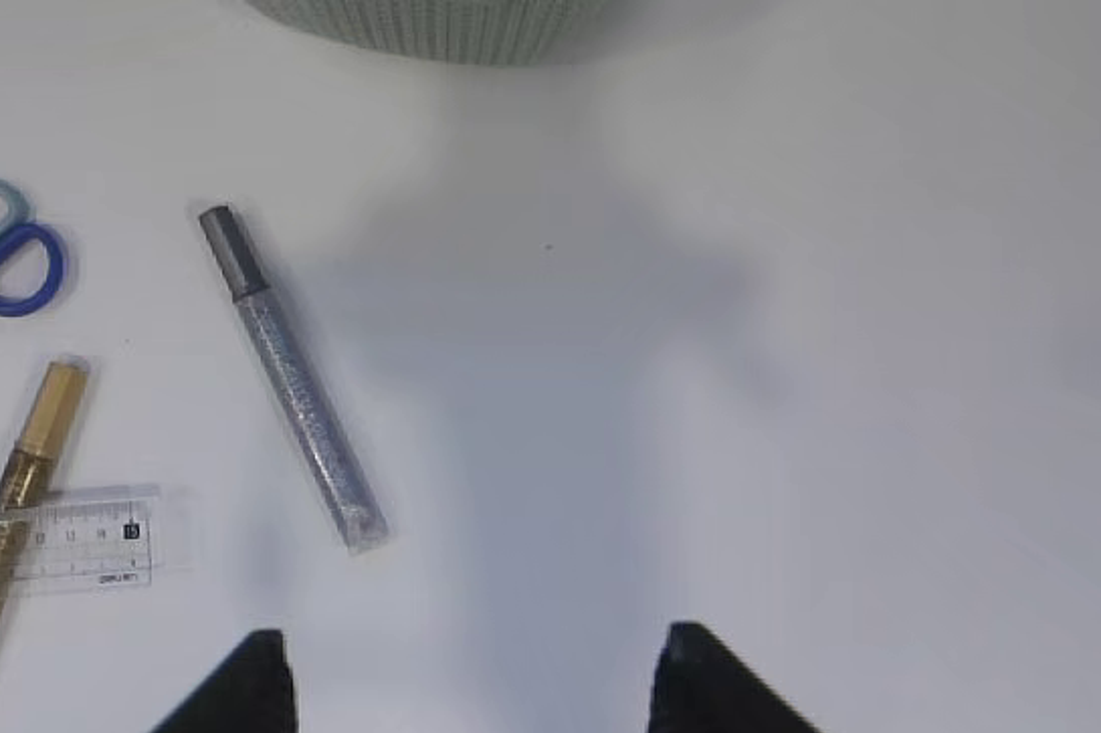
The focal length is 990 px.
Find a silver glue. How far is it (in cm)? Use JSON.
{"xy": [293, 384], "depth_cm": 34.3}
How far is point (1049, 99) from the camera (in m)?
0.364
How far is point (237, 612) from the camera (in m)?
0.349
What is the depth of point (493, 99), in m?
0.359
